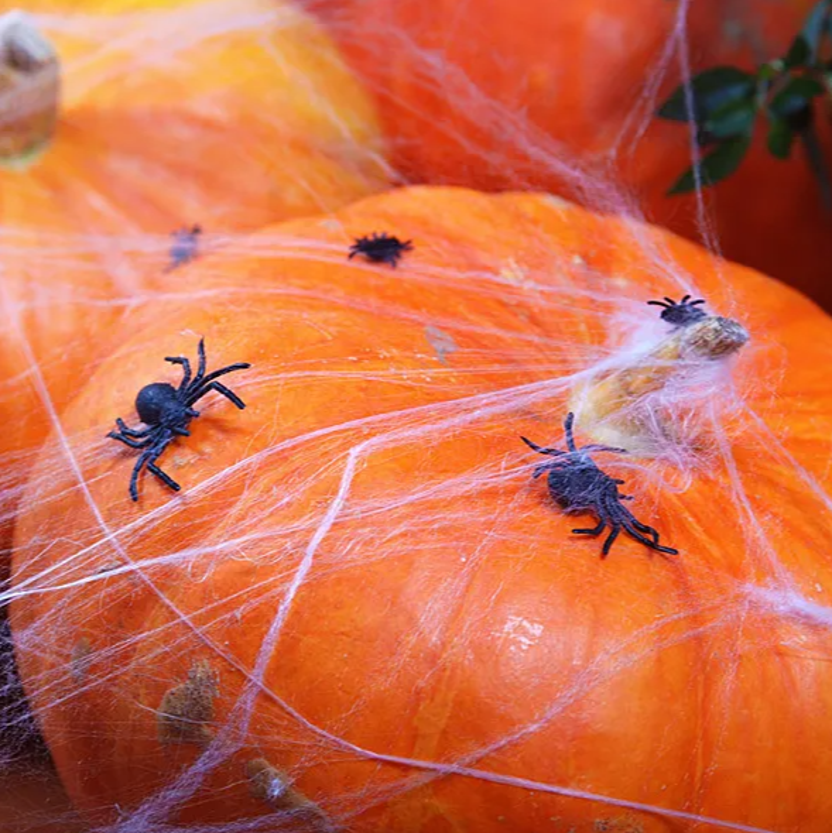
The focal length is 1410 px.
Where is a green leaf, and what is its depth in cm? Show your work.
Position in the image: (709, 93)
Opposite edges: (658, 115), (752, 75)
Size in the image = √((752 − 658)² + (115 − 75)²) = 102 px
Actual size ≈ 3.8 cm
Distance = focal length × actual size ÷ size in the image = 1410 × 3.8 ÷ 102 = 52.5 cm
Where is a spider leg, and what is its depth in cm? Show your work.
Position in the image: (218, 374)
Opposite edges: (188, 391), (247, 362)
Size in the image = √((247 − 188)² + (391 − 362)²) = 66 px
Actual size ≈ 1.7 cm
Distance = focal length × actual size ÷ size in the image = 1410 × 1.7 ÷ 66 = 36.3 cm
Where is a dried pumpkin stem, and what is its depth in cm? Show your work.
Position in the image: (649, 377)
Opposite edges: (585, 434), (735, 321)
Size in the image = √((735 − 585)² + (434 − 321)²) = 188 px
Actual size ≈ 5.1 cm
Distance = focal length × actual size ÷ size in the image = 1410 × 5.1 ÷ 188 = 38.2 cm
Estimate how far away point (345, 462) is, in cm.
35.8
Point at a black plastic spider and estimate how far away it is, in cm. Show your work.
Position in the image: (170, 414)
Opposite edges: (130, 496), (238, 362)
Size in the image = √((238 − 130)² + (496 − 362)²) = 172 px
Actual size ≈ 4.4 cm
Distance = focal length × actual size ÷ size in the image = 1410 × 4.4 ÷ 172 = 36.1 cm
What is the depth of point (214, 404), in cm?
36.7
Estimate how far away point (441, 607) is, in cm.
34.0
